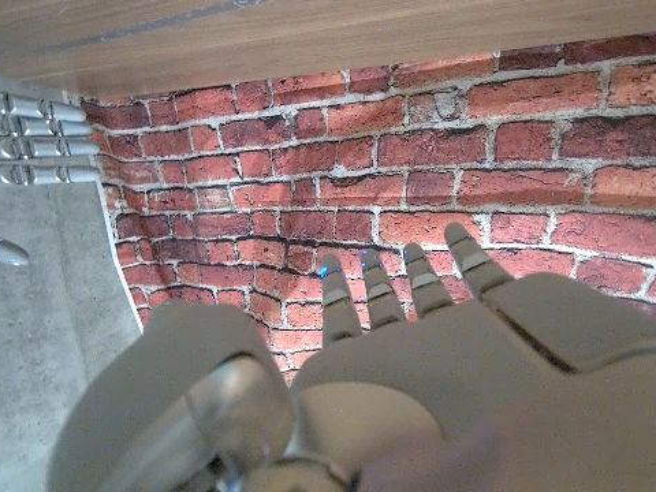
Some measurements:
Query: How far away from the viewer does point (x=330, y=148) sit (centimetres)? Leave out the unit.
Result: 66.0
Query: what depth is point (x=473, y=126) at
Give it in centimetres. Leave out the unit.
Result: 51.2
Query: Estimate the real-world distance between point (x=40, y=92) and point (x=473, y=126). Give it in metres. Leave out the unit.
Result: 0.965
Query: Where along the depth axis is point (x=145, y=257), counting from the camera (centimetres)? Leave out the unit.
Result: 93.5
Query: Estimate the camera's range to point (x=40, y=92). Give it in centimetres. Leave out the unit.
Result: 76.5
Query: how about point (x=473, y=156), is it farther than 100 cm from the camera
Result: No
